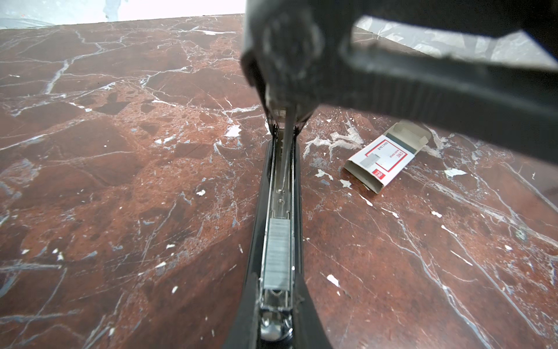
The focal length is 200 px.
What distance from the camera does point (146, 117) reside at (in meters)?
0.205

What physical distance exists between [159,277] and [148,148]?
112 millimetres

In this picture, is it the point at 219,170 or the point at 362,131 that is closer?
the point at 219,170

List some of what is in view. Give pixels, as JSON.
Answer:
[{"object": "open black stapler", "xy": [280, 193]}, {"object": "raised lid", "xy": [437, 84]}]

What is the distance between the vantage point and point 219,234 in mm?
138

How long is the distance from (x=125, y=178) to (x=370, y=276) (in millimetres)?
196

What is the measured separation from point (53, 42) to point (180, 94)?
22.8cm

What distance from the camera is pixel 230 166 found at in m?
0.178

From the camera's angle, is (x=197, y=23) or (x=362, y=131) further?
(x=197, y=23)

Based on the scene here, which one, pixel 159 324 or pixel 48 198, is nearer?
pixel 159 324

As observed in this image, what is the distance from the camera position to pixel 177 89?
0.808ft

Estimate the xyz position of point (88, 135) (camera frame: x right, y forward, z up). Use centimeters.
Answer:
(-17.4, 17.9, 3.2)

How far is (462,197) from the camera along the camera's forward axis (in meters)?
0.191

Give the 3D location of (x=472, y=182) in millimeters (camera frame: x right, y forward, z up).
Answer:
(206, 207, -8)

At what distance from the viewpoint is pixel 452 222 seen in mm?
170

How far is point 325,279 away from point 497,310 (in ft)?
0.382

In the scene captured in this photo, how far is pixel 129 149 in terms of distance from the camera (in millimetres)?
176

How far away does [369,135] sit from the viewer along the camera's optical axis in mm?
236
